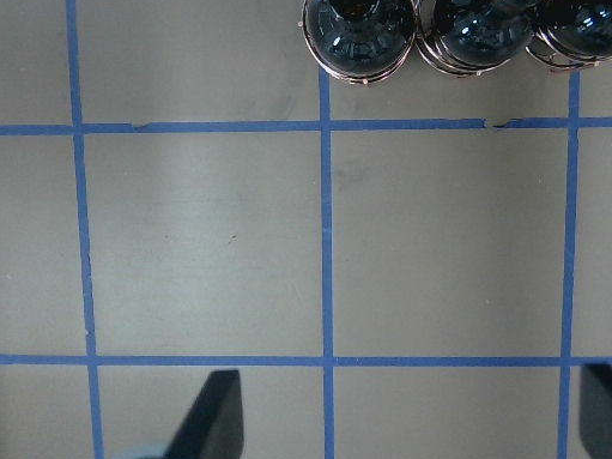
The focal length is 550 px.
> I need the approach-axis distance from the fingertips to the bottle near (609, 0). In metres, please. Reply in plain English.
Approx. 0.199 m.
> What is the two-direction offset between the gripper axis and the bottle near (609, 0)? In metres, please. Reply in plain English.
Move the gripper 0.139 m right and 0.150 m up.
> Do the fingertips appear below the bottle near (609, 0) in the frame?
Yes.
